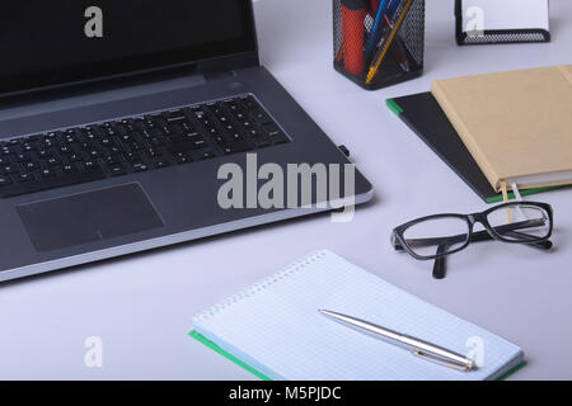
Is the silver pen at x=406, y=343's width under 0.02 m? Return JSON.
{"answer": true}

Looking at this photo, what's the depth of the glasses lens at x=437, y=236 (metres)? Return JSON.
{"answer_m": 1.152}

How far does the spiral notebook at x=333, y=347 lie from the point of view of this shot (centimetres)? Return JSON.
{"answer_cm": 102.9}

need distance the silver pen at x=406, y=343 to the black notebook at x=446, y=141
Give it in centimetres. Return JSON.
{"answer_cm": 30.9}

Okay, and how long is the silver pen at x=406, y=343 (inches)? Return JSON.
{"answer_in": 4.8}

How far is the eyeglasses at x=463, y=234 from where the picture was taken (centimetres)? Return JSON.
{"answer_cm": 115.1}

